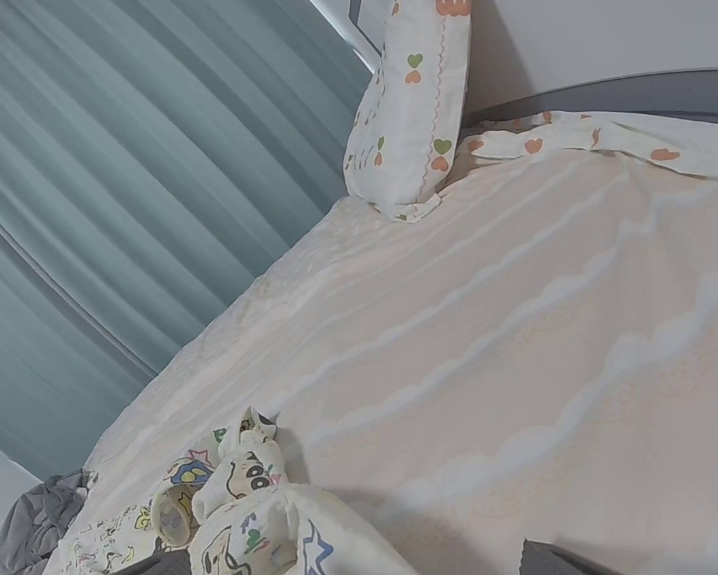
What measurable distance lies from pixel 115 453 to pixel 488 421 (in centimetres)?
105.8

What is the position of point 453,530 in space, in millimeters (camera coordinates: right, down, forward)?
(38, 90, 111)

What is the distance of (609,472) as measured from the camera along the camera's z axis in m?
0.092

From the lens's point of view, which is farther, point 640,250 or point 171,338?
point 171,338

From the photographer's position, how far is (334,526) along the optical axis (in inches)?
3.97

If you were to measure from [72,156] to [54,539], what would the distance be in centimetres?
149.9

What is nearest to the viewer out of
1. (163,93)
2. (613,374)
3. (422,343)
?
(613,374)

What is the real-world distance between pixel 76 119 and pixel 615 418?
191.0 cm

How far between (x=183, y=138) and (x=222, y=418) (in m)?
1.368

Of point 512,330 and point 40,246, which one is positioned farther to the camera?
point 40,246

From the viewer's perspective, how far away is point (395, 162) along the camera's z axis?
0.504 metres

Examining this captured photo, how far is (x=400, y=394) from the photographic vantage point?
0.672 feet

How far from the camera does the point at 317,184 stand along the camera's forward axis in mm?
1487

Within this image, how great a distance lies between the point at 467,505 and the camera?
4.61 inches

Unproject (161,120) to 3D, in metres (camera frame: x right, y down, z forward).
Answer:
(-0.784, -0.719, 1.314)

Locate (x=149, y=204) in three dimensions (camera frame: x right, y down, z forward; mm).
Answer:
(-889, -394, 1407)

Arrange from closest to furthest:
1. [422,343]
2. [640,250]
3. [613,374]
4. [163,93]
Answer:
[613,374]
[640,250]
[422,343]
[163,93]

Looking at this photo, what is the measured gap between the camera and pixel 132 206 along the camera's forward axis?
139.7cm

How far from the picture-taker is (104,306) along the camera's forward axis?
1.504m

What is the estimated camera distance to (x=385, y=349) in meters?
0.261

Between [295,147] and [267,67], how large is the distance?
0.344 meters

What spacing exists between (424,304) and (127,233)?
5.231 feet

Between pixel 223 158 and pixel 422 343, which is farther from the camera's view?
pixel 223 158
